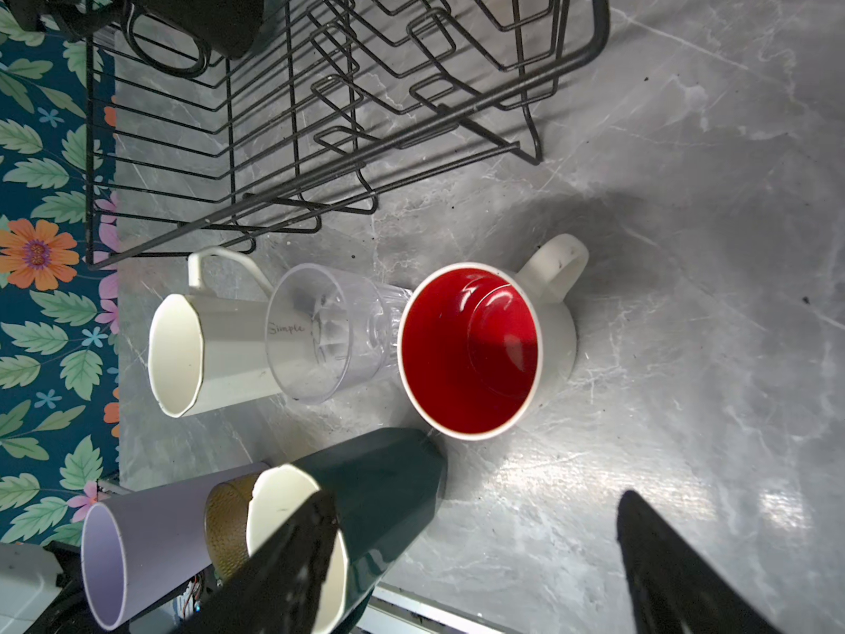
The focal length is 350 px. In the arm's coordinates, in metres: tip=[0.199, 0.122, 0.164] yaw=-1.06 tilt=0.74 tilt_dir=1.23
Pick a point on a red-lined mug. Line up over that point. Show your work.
Red-lined mug: at (470, 351)
Spot straight below the gripper: (590, 403)
Gap right in the picture: about -0.081 m
Gap up in the picture: about 0.030 m
Picture right, in the arm's axes = (cos(yaw), sin(yaw)) = (cos(-1.06), sin(-1.06)) = (0.489, -0.872)
Picture up, in the arm's axes = (-sin(yaw), cos(yaw)) = (0.872, 0.489)
Move = gap right * picture right + gap up * picture up = -0.081 * (0.489, -0.872) + 0.030 * (0.872, 0.489) = (-0.013, 0.085) m
Target = tip + move = (0.199, 0.122) + (-0.013, 0.085) = (0.186, 0.207) m
Length of the move = sqrt((-0.013)^2 + 0.085^2) = 0.086 m
Lined up to begin with (within 0.02 m)? 0.086 >= 0.02, so no
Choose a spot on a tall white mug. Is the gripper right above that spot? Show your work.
Tall white mug: at (204, 356)
Spot straight below the gripper: (590, 403)
Gap right in the picture: about -0.227 m
Gap up in the picture: about 0.029 m
Picture right, in the arm's axes = (cos(yaw), sin(yaw)) = (cos(-1.06), sin(-1.06)) = (0.489, -0.872)
Picture up, in the arm's axes = (-sin(yaw), cos(yaw)) = (0.872, 0.489)
Move = gap right * picture right + gap up * picture up = -0.227 * (0.489, -0.872) + 0.029 * (0.872, 0.489) = (-0.086, 0.212) m
Target = tip + move = (0.199, 0.122) + (-0.086, 0.212) = (0.113, 0.334) m
Length of the move = sqrt((-0.086)^2 + 0.212^2) = 0.229 m
Lined up (within 0.02 m)? 0.229 >= 0.02, so no
